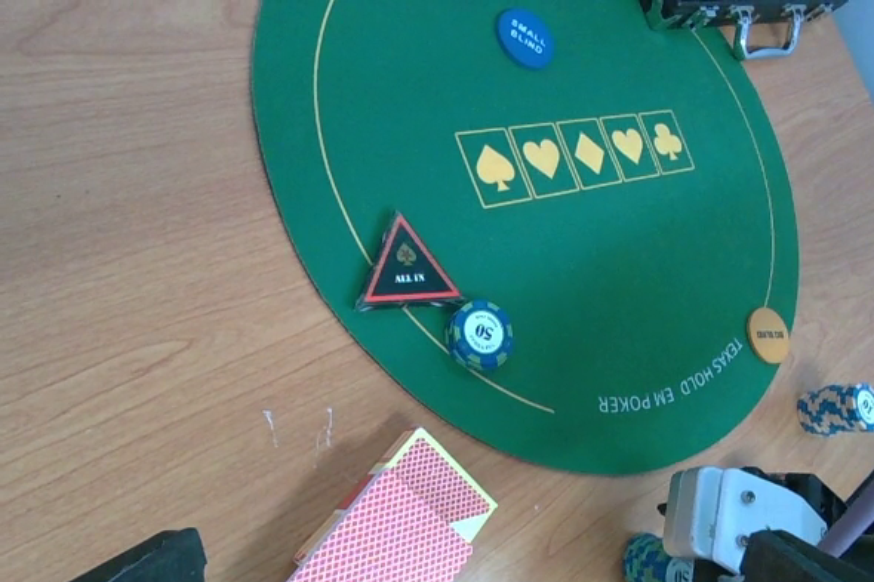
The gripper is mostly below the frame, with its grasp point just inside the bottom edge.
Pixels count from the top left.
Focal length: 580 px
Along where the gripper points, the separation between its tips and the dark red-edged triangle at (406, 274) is 26 centimeters.
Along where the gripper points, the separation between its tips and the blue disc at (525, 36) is 42 centimeters.
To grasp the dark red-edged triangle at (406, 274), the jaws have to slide left.
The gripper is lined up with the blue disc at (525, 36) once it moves 4 centimeters right and 11 centimeters up.
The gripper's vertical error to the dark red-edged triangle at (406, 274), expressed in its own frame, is 3 centimeters down.
